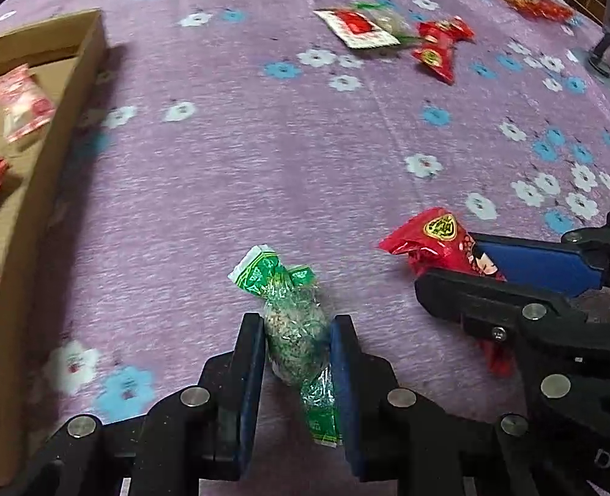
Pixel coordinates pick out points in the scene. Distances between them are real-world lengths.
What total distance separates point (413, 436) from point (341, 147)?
0.158m

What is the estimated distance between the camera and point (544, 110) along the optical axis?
0.790 feet

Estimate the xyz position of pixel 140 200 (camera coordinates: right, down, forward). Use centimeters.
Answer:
(-8.0, -2.2, 16.9)

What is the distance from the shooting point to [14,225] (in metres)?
0.115

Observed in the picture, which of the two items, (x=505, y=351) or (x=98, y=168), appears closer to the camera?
(x=505, y=351)

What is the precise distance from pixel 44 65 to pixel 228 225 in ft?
0.762

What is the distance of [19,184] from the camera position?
0.165 meters

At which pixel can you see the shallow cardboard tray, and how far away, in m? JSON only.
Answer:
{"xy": [13, 245], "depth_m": 0.115}

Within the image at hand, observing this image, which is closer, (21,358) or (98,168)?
(21,358)

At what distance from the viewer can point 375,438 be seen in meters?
0.074

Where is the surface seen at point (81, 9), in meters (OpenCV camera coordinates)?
(-0.229, -0.241, 0.276)

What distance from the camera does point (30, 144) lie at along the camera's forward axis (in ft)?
0.589

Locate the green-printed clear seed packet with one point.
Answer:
(294, 331)

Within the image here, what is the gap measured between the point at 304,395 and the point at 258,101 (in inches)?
6.62

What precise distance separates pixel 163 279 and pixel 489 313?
0.408 ft

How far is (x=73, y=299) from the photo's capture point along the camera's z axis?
14.0cm

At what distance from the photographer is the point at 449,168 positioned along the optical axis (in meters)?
0.197

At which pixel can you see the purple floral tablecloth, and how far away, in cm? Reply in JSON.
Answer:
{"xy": [239, 147], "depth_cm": 19.1}

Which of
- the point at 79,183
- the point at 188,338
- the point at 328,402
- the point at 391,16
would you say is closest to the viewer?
the point at 328,402

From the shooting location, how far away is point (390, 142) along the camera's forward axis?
202 millimetres
